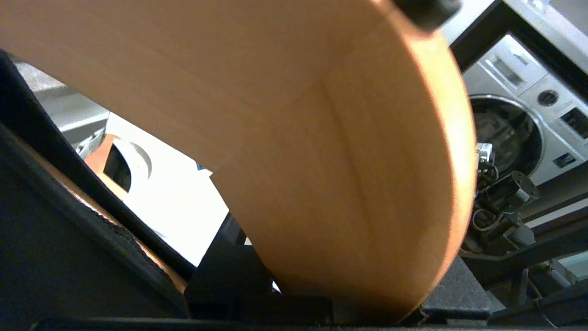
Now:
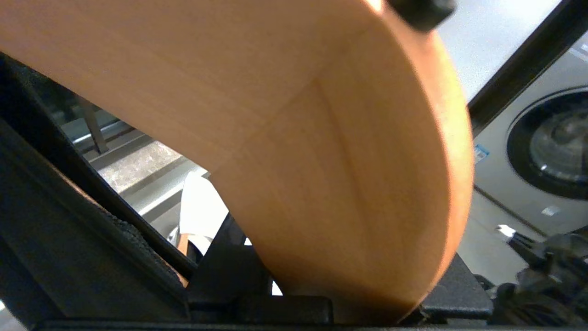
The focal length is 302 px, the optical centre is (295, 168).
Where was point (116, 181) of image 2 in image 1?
[37, 79]
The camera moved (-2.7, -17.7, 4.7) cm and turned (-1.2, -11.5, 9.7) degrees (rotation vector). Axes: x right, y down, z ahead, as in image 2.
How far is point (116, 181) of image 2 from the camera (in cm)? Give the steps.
Match in image 1: (37, 79)
Lens distortion: small
With the camera's turn undone = (37, 79) rotated by (1.2, 11.5, -9.7) degrees = (117, 119)
Parallax in y = 119 - 181 = -62 px
Pixels from centre = 119 - 168 = -49 px
Depth = (focal length × move down - pixels from centre × move ahead) / parallax = (302 × (-17.7) - (-49) × 4.7) / (-62) = (-5345.4 - (-230.3)) / (-62) = -5115.1 / (-62) = 82.5 cm
